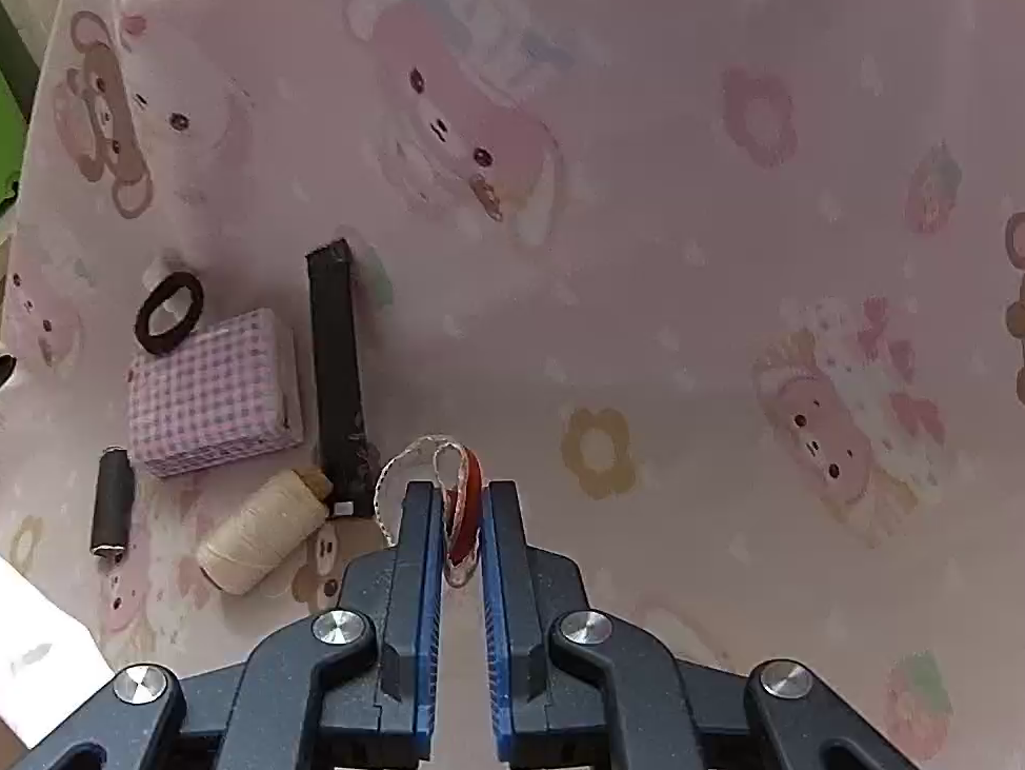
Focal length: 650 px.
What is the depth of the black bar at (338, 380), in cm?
23.9
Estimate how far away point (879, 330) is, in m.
0.177
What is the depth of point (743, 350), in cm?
19.7
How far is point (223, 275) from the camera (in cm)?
26.3
